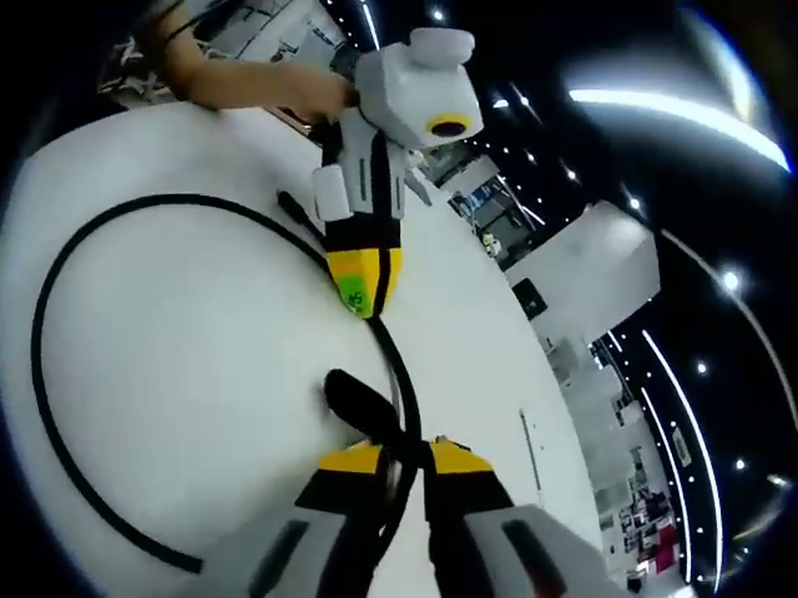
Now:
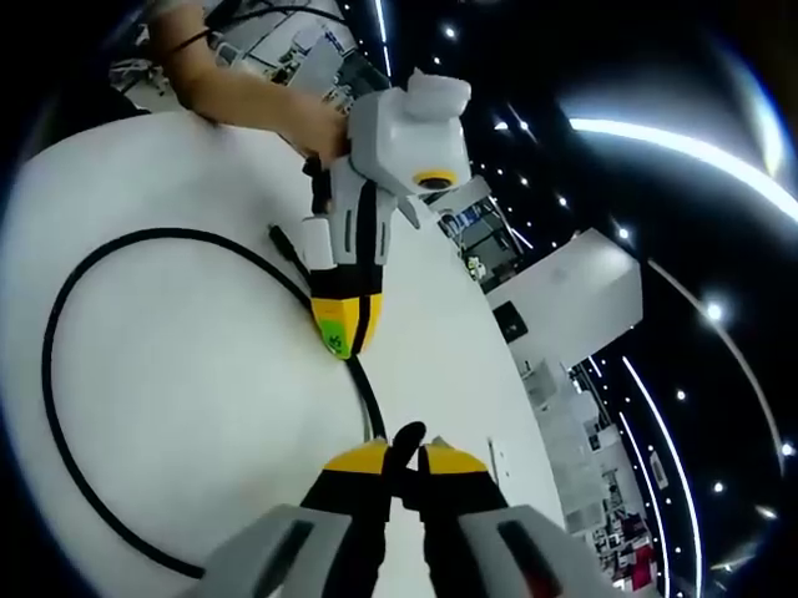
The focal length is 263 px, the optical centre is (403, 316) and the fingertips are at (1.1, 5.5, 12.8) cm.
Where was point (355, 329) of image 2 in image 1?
[376, 286]
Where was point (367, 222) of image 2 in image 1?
[381, 171]
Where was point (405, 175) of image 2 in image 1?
[417, 121]
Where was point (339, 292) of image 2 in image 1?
[357, 243]
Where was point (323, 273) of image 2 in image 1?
[339, 223]
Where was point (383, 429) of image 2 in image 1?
[414, 397]
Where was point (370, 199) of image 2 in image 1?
[382, 150]
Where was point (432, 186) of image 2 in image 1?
[445, 132]
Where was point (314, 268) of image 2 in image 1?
[330, 219]
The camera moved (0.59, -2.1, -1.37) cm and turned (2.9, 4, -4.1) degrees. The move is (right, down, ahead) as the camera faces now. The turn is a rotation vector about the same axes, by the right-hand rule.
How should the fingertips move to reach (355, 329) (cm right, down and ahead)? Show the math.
Same point in image 1: (376, 286)
Lens distortion: small
Corrected for the turn = (376, 286) rotated by (-2.9, -4, 4.1) degrees = (359, 297)
Disparity in y = 297 - 329 = -32 px
Pixels from centre = 297 - 316 = -19 px
Depth = (focal length * move down - pixels from centre * move ahead) / disparity = (263 * (-2.1) - (-19) * (-1.37)) / (-32) = (-552.3 - 26.03) / (-32) = -578.33 / (-32) = 18.1 cm
Right of the camera = (x - centre x) * depth / focal length = (355 - 403) * 18.1 / 263 = -3.3 cm
Down from the camera = (y - centre y) * depth / focal length = (329 - 316) * 18.1 / 263 = 0.9 cm
Offset = (right, down, depth) - fingertips = (-3.3, 0.9, 18.1) - (1.1, 5.5, 12.8) = (-4.4, -4.6, 5.3) cm
Would the fingertips close on that exact spot? no
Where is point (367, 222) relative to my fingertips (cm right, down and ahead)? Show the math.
Same point in image 1: (381, 171)
Lens distortion: too large to triangulate
Estimated depth: about 18.3 cm
Right of the camera: about -2.6 cm
Down from the camera: about -6.9 cm
Offset = (right, down, depth) - fingertips = (-2.6, -6.9, 18.3) - (1.1, 5.5, 12.8) = (-3.7, -12.4, 5.5) cm
Would the fingertips close on that exact spot? no
